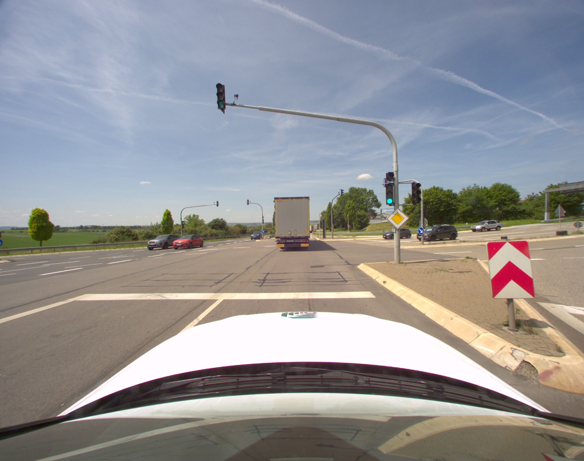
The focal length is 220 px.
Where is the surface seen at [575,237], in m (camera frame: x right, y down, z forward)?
(26.09, 0.77, 20.38)

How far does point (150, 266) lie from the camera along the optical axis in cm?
1033

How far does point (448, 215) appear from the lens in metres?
50.5

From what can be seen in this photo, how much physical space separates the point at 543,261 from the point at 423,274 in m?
8.08

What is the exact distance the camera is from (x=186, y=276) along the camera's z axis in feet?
25.1

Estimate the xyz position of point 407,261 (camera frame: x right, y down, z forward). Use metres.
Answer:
(4.72, 1.35, 9.26)

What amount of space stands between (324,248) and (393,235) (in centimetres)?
1537

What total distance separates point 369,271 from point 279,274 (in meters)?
3.13

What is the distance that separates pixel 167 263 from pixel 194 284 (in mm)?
5741

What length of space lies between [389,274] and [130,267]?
1095 cm

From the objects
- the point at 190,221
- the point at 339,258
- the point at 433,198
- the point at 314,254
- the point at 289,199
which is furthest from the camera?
the point at 190,221

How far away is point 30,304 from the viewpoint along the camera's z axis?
480cm

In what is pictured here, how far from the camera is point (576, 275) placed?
23.0 feet

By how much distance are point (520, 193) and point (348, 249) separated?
5725cm

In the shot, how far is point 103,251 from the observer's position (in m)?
27.8

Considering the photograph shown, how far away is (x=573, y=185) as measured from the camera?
41876 mm

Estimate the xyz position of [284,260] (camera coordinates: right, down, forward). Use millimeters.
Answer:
(-633, 1598, 11401)

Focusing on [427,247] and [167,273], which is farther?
[427,247]

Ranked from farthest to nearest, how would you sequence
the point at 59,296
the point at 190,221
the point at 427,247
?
the point at 190,221 → the point at 427,247 → the point at 59,296

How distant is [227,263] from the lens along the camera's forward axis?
1066 cm

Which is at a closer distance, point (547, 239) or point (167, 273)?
point (167, 273)

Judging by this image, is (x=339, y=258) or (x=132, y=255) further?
(x=132, y=255)

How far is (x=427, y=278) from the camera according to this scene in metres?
5.95
